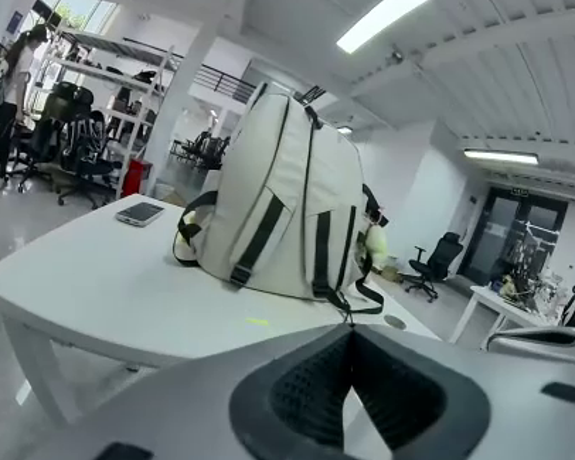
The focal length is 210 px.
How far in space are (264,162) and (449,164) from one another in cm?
413.2

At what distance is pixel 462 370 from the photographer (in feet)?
0.161

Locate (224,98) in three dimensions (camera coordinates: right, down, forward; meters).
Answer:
(-1.497, -2.821, 4.343)

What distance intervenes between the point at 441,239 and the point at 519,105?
93.74 inches

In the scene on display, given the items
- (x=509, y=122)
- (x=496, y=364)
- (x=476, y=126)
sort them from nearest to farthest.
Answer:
(x=496, y=364) < (x=509, y=122) < (x=476, y=126)

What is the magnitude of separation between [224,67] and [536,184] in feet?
22.542

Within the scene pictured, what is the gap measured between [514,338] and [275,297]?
0.369 metres

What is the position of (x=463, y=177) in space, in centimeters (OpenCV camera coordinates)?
(343.4, -107.0, 322.1)

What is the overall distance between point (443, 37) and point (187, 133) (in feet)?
15.995

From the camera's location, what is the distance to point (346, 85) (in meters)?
3.105

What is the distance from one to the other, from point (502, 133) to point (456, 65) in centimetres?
161.9

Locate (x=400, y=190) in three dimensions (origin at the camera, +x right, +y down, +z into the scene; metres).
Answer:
(1.865, -0.681, 3.208)

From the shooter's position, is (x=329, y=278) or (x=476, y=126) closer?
(x=329, y=278)

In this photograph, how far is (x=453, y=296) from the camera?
3.136 meters

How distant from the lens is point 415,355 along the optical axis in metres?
0.065

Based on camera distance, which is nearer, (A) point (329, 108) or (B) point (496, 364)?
(B) point (496, 364)

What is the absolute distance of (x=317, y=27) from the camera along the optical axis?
205.2cm

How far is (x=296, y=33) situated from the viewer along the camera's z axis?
232.4 centimetres

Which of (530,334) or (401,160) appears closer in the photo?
(530,334)

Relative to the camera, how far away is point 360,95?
3182 mm

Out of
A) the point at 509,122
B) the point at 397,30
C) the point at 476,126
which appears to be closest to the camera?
the point at 397,30

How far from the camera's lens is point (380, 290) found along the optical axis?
58.6 cm

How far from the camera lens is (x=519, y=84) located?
1.108 m
